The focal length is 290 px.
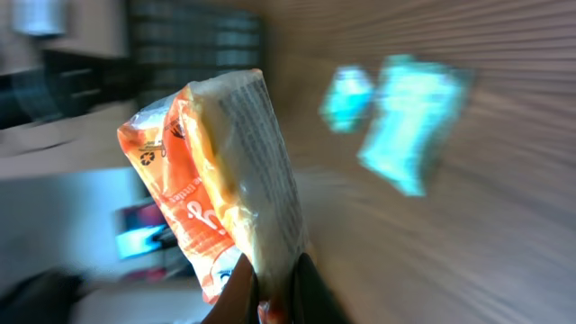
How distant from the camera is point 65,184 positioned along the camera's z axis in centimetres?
235.4

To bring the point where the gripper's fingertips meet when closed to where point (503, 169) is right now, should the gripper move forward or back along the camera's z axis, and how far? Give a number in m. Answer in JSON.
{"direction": "forward", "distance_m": 0.139}

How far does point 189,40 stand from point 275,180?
0.494 meters

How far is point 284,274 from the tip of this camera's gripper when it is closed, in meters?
0.014

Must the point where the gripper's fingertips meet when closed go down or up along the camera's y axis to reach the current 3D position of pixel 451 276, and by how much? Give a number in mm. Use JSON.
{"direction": "down", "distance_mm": 79}

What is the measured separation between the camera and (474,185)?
25.5cm

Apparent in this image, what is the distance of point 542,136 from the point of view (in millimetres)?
209

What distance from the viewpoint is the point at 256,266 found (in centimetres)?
7.6

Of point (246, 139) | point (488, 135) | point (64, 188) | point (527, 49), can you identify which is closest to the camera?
point (246, 139)

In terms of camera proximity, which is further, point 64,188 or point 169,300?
point 64,188

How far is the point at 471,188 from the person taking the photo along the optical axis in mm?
259

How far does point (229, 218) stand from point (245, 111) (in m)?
0.030

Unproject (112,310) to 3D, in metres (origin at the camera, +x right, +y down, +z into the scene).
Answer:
(-0.227, 0.195, 0.378)

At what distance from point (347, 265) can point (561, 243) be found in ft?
0.882

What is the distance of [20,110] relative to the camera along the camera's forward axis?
315 mm

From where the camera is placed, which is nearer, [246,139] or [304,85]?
[246,139]

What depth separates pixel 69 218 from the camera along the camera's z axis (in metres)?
2.428

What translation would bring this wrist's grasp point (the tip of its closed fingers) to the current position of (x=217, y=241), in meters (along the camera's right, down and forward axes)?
(-0.024, -0.006, 0.008)

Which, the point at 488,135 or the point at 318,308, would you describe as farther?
the point at 488,135

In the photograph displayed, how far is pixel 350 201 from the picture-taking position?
1.353 feet

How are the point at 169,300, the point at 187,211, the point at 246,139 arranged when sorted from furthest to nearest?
the point at 169,300, the point at 187,211, the point at 246,139

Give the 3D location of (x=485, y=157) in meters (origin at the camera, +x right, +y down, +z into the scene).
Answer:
(0.169, -0.003, 0.245)

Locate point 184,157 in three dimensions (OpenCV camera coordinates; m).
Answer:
(-0.034, -0.001, 0.098)

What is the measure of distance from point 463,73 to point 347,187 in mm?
209

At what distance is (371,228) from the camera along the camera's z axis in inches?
15.01

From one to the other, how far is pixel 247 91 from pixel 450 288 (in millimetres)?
303

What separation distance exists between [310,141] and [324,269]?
218 millimetres
